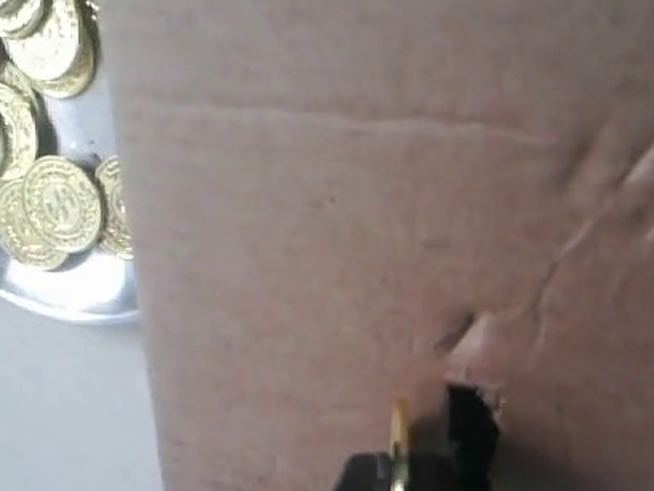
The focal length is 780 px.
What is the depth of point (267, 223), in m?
0.129
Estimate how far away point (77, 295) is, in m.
0.293
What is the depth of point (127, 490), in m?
0.337
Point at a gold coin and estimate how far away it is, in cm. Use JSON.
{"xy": [59, 194], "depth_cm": 28.2}
